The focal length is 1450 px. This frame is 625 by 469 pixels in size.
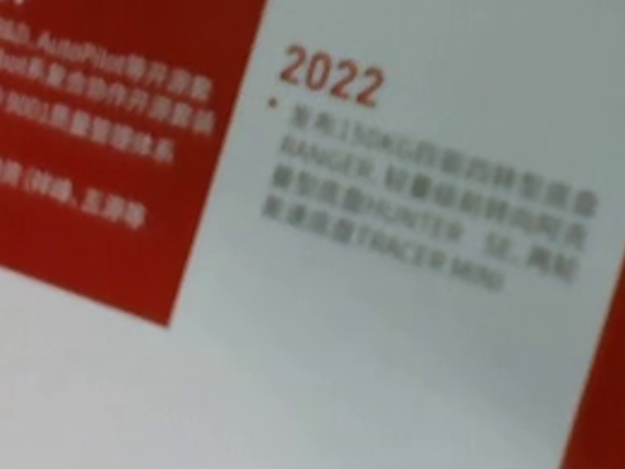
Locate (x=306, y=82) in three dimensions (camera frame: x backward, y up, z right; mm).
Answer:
(-143, 15, -1)

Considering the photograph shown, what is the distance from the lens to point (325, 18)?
143 millimetres

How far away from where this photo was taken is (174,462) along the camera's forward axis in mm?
146

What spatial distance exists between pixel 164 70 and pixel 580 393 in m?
0.053

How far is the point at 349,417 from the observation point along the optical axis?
0.139m

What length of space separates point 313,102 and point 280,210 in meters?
0.011

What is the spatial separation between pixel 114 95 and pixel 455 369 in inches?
1.81

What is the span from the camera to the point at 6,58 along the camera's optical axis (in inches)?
6.22

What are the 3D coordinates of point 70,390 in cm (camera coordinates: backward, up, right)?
(-15.2, -1.6, -2.4)

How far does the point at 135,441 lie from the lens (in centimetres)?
14.8

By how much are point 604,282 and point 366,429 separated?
2.7cm

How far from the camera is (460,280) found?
13.5 centimetres

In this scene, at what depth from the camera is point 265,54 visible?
0.145 m

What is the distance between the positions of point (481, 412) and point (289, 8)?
44mm

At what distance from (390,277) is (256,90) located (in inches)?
0.93

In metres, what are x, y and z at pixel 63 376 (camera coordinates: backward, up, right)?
(-0.152, -0.014, -0.025)

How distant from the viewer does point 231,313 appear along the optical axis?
0.474 ft

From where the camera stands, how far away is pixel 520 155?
0.134m
